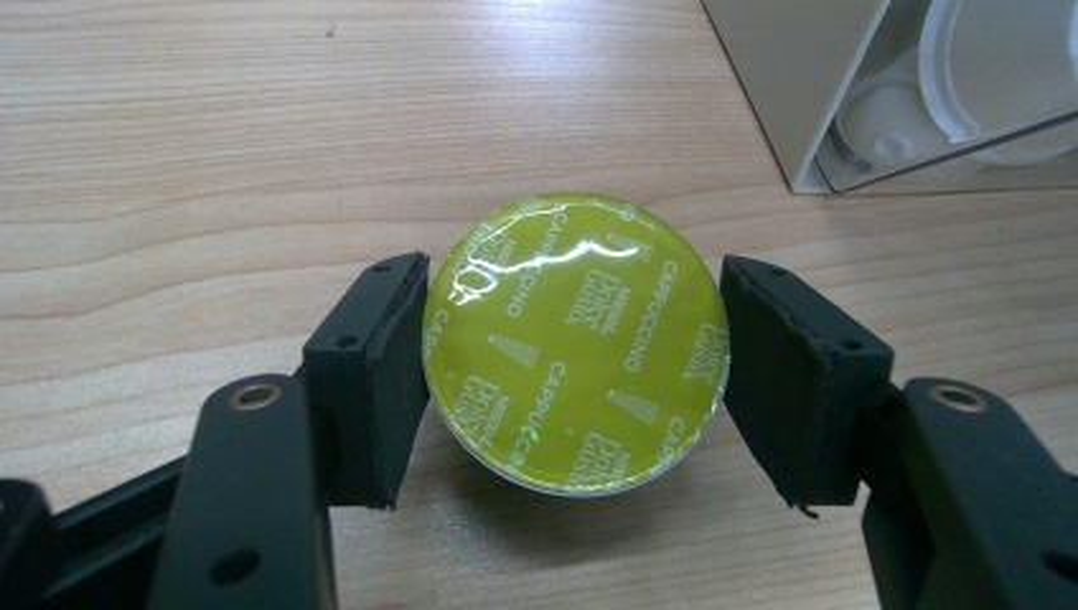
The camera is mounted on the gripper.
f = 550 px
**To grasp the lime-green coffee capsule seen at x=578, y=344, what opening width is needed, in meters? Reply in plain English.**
A grasp on the lime-green coffee capsule seen at x=578, y=344 requires a jaw opening of about 0.048 m.

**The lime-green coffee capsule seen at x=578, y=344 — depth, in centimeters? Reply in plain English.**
The lime-green coffee capsule seen at x=578, y=344 is at a depth of 8.6 cm.

